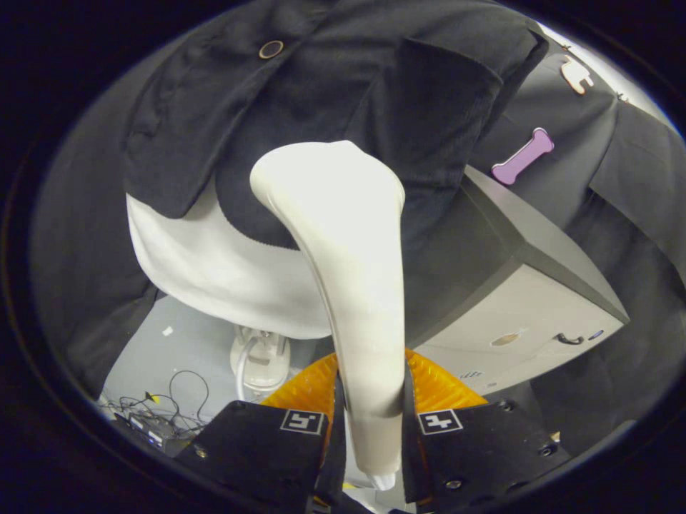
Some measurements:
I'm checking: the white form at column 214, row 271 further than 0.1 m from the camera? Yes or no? yes
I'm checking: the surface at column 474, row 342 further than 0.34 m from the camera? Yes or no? no
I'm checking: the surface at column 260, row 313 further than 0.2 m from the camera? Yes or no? yes
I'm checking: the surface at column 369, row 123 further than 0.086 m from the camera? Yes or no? yes
